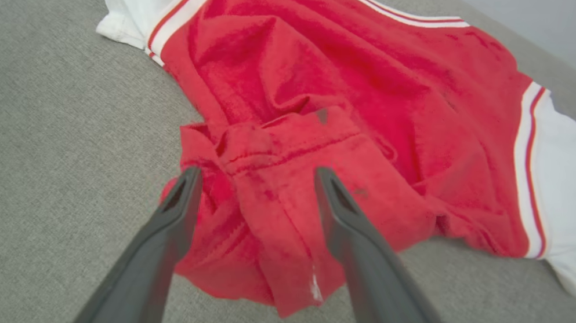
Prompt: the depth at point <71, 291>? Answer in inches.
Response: Maybe 5.7 in.

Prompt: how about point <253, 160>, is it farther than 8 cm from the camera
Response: Yes.

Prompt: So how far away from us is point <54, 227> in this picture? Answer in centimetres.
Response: I'd estimate 15.2 cm.

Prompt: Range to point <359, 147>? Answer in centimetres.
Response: It's roughly 13.7 cm from the lens.

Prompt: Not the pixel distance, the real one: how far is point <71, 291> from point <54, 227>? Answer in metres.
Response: About 0.039 m apart.

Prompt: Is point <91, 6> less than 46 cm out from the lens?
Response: Yes.

